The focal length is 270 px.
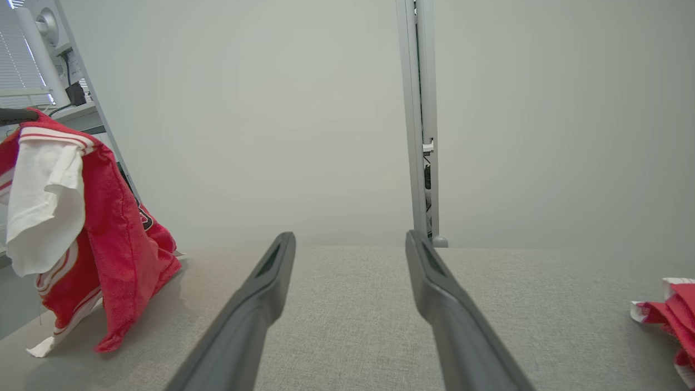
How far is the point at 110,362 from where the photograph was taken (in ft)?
0.946

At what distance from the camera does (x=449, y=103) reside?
620mm

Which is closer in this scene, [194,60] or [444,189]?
[444,189]

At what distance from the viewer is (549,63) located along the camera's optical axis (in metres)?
0.539

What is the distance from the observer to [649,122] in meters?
0.514

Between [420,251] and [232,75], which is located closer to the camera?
[420,251]

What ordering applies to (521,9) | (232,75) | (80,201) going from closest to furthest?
(80,201) < (521,9) < (232,75)

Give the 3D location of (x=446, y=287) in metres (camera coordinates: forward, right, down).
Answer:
(0.077, 0.028, 0.026)

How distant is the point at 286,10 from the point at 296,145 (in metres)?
0.304

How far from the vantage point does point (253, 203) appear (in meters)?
0.853

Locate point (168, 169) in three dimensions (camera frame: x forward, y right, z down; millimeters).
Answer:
(902, -591, -86)

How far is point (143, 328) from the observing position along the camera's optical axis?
0.336 m

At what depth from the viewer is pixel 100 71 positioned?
847 mm

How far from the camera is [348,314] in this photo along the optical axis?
30.7 cm

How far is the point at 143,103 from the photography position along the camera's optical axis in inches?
33.16

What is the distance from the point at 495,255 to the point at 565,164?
0.349m

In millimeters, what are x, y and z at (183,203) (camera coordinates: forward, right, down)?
(936, -565, 29)

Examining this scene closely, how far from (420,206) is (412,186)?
0.058 metres

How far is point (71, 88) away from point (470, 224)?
160.3cm

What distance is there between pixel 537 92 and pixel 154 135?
104.5cm

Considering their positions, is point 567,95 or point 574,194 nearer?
point 567,95

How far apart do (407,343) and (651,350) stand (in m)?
0.208

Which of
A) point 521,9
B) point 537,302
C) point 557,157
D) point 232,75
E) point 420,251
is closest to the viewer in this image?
point 420,251
